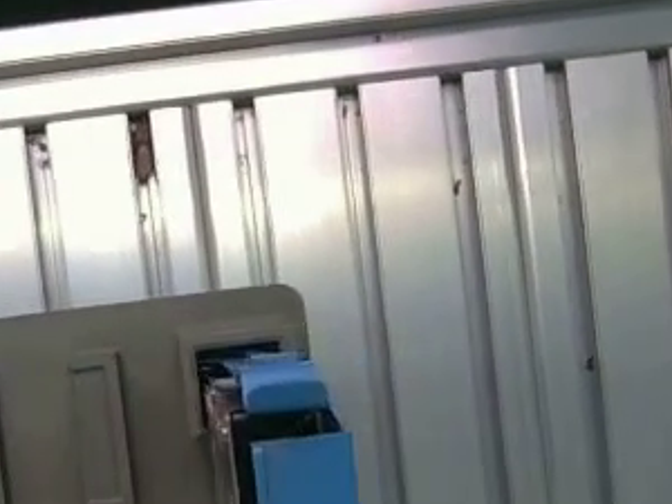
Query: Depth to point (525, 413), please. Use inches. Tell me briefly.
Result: From the viewpoint of this photo, point (525, 413) is 13.9 inches away.
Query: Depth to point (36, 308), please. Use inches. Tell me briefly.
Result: From the viewpoint of this photo, point (36, 308) is 12.8 inches away.
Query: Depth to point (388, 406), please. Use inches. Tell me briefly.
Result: From the viewpoint of this photo, point (388, 406) is 13.6 inches away.
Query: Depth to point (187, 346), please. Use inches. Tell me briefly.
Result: From the viewpoint of this photo, point (187, 346) is 11.5 inches away.
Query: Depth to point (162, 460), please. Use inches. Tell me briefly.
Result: From the viewpoint of this photo, point (162, 460) is 12.6 inches away.
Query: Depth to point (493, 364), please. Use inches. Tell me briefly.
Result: From the viewpoint of this photo, point (493, 364) is 13.9 inches away.
